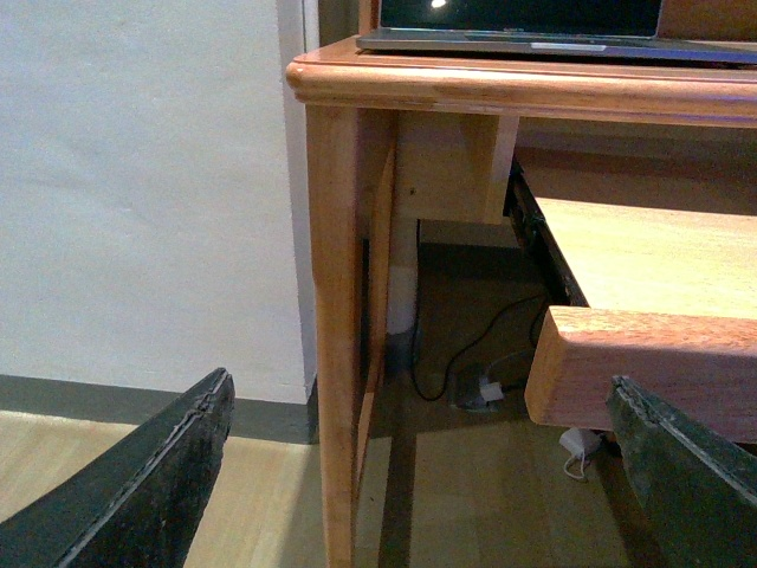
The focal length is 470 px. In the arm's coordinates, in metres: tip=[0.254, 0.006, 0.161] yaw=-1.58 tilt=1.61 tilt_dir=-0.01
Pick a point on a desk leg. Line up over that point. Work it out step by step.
Desk leg: at (337, 355)
Spot straight below the gripper: (406, 525)
Gap right in the image ≈ -0.039 m
Gap up in the image ≈ 0.276 m
Image right, in the arm's axes = (cos(yaw), sin(yaw)) = (cos(-1.58), sin(-1.58)) = (-0.009, -1.000)
Image up, in the arm's axes = (-sin(yaw), cos(yaw)) = (1.000, -0.009)
Move = gap right × image right + gap up × image up = -0.039 × (-0.009, -1.000) + 0.276 × (1.000, -0.009) = (0.276, 0.037) m
Target = tip + move = (0.254, 0.006) + (0.276, 0.037) = (0.530, 0.043) m
Distance to move = √(0.276² + 0.037²) = 0.278 m
Lined up before moving (within 0.02 m)? 0.278 ≥ 0.02, so no
